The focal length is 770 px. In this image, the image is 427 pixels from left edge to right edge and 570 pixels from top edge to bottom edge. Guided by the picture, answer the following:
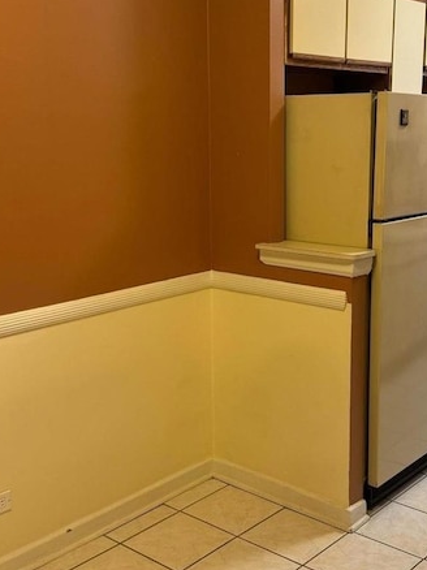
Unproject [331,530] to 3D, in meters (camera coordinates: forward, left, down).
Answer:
(3.01, -0.46, 0.96)

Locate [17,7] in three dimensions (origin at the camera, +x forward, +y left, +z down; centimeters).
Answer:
(250, 63, -90)

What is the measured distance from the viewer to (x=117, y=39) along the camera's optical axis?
282cm

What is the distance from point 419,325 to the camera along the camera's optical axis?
3182 millimetres

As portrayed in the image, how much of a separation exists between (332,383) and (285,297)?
388 millimetres

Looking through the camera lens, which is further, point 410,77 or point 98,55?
point 410,77

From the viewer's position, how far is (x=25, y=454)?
2.75 metres

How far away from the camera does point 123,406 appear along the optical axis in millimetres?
3065

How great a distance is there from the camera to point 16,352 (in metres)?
2.67

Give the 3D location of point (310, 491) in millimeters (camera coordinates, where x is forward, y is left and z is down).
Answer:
(3122, -396, 835)

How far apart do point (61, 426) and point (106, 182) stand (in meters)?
0.90

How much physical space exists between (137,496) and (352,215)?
1.42 meters

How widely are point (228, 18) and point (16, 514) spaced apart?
2.04 m

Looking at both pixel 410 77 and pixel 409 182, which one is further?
pixel 410 77

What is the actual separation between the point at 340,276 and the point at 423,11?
5.65ft

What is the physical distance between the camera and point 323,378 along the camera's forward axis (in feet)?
9.90

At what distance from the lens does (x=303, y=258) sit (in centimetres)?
296

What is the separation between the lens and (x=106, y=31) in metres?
2.77

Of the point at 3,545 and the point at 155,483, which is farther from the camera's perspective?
the point at 155,483

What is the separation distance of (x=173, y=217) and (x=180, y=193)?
0.11m

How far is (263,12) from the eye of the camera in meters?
2.93
